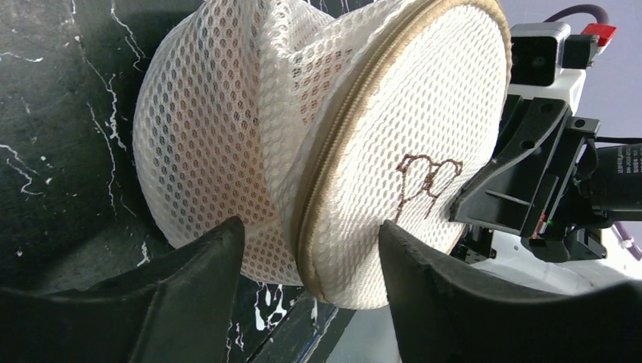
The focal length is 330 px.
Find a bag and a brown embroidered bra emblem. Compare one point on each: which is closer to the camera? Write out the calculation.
Bag: at (317, 119), depth ≈ 10.9 cm
Brown embroidered bra emblem: at (426, 190), depth ≈ 16.3 cm
Compare the depths: 10.9 < 16.3
Closer: bag
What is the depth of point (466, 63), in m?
0.140
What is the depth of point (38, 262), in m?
0.131
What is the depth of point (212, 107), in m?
0.133
